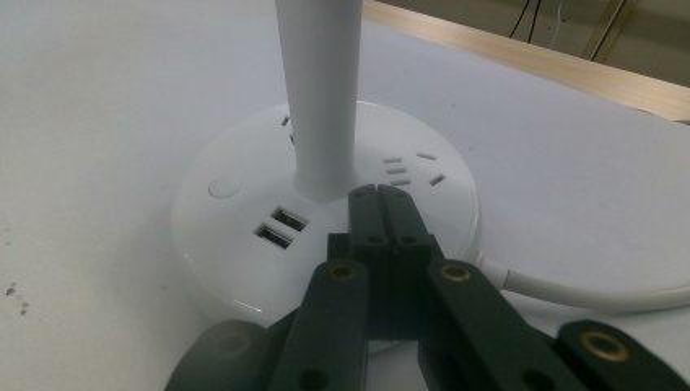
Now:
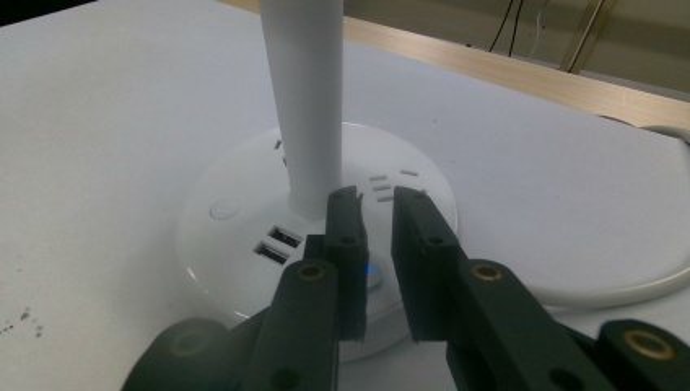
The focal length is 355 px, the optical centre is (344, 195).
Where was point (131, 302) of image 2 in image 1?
[122, 282]
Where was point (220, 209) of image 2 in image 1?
[220, 186]
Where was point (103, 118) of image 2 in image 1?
[104, 89]
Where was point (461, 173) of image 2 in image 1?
[479, 161]
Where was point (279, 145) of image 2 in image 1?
[286, 122]
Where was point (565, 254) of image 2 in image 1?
[591, 253]
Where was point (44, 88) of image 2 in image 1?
[45, 57]
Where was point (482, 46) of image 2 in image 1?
[501, 33]
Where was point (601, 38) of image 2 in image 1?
[624, 32]
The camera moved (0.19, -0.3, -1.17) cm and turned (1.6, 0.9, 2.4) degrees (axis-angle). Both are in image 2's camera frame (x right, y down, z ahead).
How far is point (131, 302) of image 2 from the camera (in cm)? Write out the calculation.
In image 1: (122, 282)
Lens distortion: small
Without the rotation = (122, 282) rotated by (-1.6, -0.9, -2.4) degrees = (117, 303)
Disparity in x = 117 − 131 = -14 px
Pixels from centre = 117 − 344 = -227 px
Depth = (focal length × move right − pixels from centre × move ahead) / disparity = (355 × 0.19 − (-227) × (-1.17)) / (-14) = (67.45 − 265.59) / (-14) = -198.14 / (-14) = 14.2 cm
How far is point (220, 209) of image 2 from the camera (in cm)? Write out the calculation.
In image 1: (220, 186)
Lens distortion: small
Without the rotation = (220, 186) rotated by (-1.6, -0.9, -2.4) degrees = (214, 201)
Disparity in y = 201 − 209 = -8 px, too small to triangulate
Depth ≈ 14.3 cm
